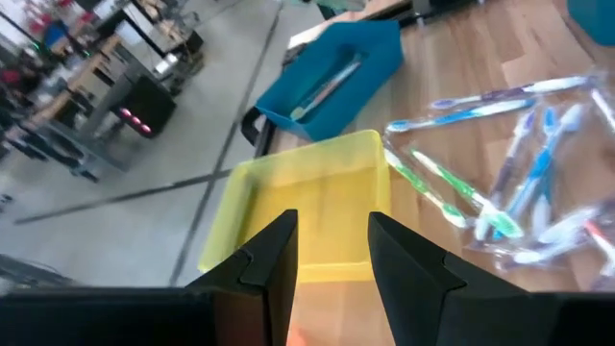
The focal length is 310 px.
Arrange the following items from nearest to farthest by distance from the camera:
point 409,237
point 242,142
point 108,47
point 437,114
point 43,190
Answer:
1. point 409,237
2. point 437,114
3. point 242,142
4. point 108,47
5. point 43,190

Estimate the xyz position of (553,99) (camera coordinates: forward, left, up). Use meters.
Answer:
(0.392, -0.311, 0.097)

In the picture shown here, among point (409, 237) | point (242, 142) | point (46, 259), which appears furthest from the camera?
point (46, 259)

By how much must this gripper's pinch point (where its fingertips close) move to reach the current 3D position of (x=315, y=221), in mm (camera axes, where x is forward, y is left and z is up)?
(362, 1, -50)

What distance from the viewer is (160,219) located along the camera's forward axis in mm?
2453

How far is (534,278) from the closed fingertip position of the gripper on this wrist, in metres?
0.285

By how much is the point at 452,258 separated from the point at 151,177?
331.0 centimetres

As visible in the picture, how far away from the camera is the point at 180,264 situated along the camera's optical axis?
1.998 metres

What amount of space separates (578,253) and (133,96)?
3.761 metres

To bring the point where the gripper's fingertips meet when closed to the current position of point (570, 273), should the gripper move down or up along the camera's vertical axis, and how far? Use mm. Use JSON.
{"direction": "down", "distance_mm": 70}

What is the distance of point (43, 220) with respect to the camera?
3.673m

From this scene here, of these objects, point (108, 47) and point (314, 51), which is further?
point (108, 47)

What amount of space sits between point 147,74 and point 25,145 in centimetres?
143.8

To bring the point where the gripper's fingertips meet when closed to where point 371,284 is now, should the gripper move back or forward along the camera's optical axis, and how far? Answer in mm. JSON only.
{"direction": "forward", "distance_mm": 261}

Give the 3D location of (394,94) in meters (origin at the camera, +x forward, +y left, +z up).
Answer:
(0.556, -0.152, 0.145)

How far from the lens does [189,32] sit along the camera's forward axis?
4.652 metres

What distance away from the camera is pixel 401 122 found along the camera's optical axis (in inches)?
19.33

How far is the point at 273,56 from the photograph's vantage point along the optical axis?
3.293 m

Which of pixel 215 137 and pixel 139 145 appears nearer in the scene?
pixel 215 137

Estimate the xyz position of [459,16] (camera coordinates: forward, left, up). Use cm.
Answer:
(59.3, -29.0, 30.6)

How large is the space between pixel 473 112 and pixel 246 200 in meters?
0.380

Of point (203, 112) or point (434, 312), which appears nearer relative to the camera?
point (434, 312)

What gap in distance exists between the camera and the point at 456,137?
434 mm

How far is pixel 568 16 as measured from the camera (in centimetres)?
46.0

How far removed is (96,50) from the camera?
3.300 metres

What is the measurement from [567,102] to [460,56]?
0.645 ft

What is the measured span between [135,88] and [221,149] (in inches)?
57.38
